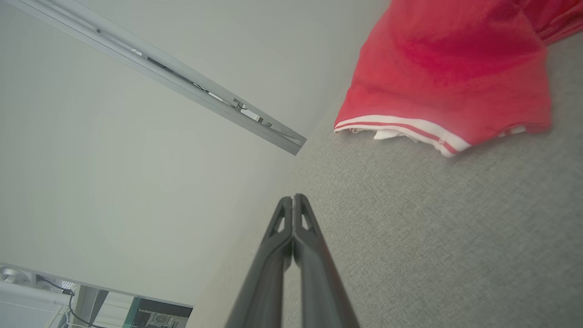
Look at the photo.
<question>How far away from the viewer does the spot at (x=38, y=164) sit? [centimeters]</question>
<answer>Estimated at 62.3 cm.</answer>
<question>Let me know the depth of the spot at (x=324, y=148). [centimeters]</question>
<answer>Estimated at 33.4 cm.</answer>
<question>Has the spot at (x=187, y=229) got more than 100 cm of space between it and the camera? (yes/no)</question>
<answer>No.</answer>
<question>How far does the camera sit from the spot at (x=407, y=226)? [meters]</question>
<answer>I'd estimate 0.164 m.</answer>
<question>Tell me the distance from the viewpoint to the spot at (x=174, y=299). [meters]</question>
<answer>About 0.993 m from the camera.</answer>
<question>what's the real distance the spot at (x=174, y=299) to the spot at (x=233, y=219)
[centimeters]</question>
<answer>About 54.6 cm.</answer>
